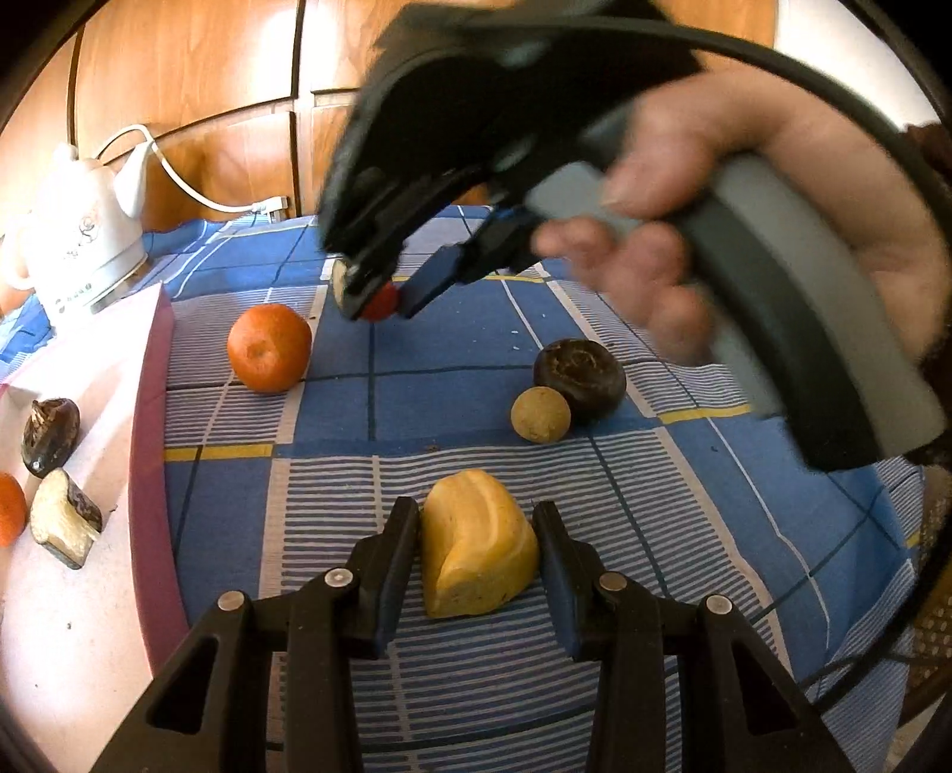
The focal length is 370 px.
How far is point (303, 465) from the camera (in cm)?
13.1
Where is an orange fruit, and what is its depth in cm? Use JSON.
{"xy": [269, 342], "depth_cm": 13.8}
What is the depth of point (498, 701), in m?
0.079
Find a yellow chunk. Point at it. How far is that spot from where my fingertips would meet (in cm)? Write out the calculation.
Where the fingertips would meet: pixel (472, 509), depth ≈ 13.1 cm
Yellow chunk: pixel (481, 549), depth ≈ 9.2 cm
Ahead = object depth - fingertip depth = 9.2 - 13.1 = -3.9 cm
Right of the fingertips ≈ 0.2 cm
Down from the fingertips ≈ 0.1 cm
Distance = sqrt(ahead^2 + right^2 + down^2) = sqrt((-3.9)^2 + 0.2^2 + 0.1^2) = 3.9 cm
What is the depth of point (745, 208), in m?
0.046
